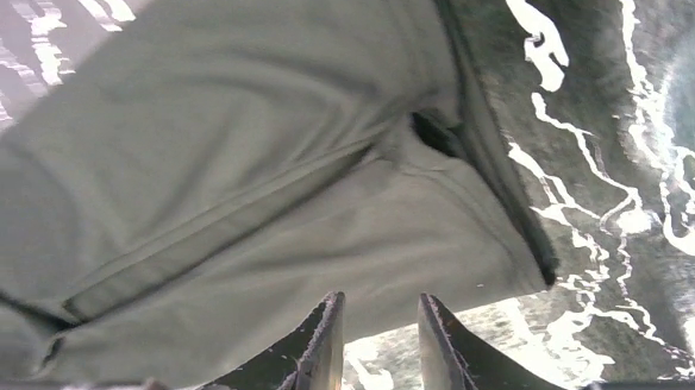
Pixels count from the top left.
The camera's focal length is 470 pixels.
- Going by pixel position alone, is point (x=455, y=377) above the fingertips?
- No.
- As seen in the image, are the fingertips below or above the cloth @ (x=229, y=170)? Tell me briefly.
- In the image, the fingertips are below the cloth @ (x=229, y=170).
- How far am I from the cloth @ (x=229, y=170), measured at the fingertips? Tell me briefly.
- 6.5 inches away.
